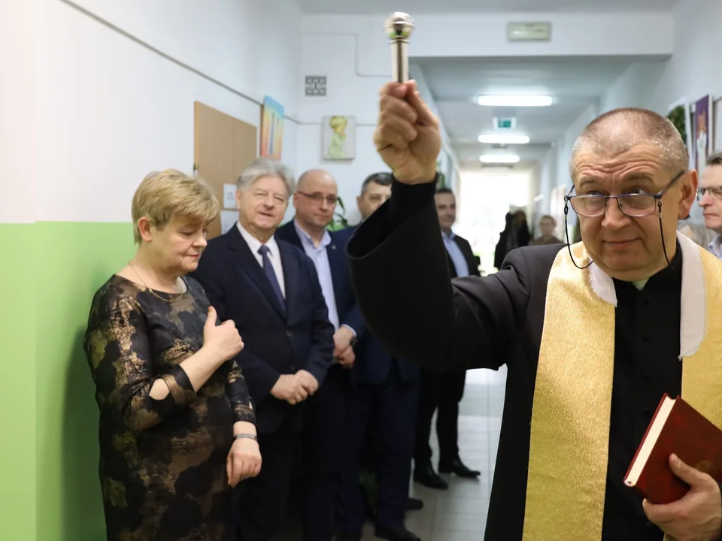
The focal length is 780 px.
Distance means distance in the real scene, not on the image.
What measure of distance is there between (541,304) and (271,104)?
364 centimetres

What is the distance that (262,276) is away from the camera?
2871 millimetres

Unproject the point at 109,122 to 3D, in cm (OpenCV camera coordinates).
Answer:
(-84, -50, 259)

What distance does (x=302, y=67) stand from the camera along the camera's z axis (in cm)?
570

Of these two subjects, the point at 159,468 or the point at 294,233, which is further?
the point at 294,233

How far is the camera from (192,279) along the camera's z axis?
247 cm

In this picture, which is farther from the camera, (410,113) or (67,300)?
(67,300)

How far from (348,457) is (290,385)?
79cm

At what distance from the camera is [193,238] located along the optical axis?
7.33ft

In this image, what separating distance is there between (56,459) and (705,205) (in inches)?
97.7

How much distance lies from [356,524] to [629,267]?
8.53ft

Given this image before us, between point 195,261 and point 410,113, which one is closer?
point 410,113

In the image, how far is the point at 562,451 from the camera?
1.29m

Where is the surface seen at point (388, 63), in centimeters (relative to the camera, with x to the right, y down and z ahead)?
(21, -156, 587)

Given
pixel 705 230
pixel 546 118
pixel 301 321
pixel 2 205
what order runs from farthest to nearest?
pixel 546 118 > pixel 705 230 > pixel 301 321 > pixel 2 205

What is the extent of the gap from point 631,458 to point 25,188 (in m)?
1.64

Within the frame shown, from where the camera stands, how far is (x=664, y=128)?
1285 millimetres

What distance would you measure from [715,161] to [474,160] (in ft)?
53.3

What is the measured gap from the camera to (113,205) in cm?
263

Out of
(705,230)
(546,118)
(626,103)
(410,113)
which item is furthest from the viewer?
(546,118)

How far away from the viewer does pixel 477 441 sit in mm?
5431

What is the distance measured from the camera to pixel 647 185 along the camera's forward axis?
1250 millimetres

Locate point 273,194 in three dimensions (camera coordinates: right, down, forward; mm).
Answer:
(-338, -294, 2998)
